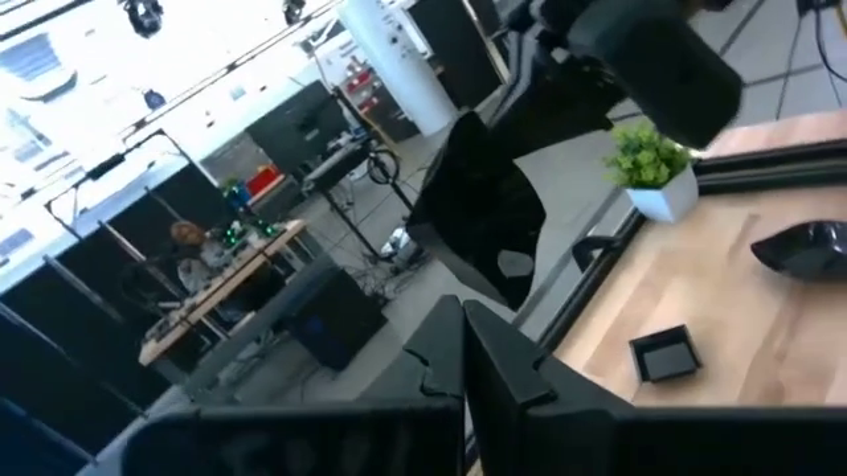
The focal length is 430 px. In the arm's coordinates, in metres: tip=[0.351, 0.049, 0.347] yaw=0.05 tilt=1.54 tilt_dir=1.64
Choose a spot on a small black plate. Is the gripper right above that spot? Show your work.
Small black plate: at (666, 357)
Where the gripper would land: below the image
Gap right in the image ~ 0.101 m
Gap up in the image ~ 0.285 m
Image right, in the arm's axes = (cos(yaw), sin(yaw)) = (cos(0.05), sin(0.05)) = (0.999, 0.050)
Image up, in the arm's axes = (-sin(yaw), cos(yaw)) = (-0.050, 0.999)
Move = gap right * image right + gap up * image up = 0.101 * (0.999, 0.050) + 0.285 * (-0.050, 0.999) = (0.087, 0.290) m
New position = tip + move = (0.351, 0.049) + (0.087, 0.290) = (0.438, 0.339) m
Distance to move = sqrt(0.087**2 + 0.290**2) = 0.303 m
Lined up (within 0.02 m)? 0.303 >= 0.02, so no
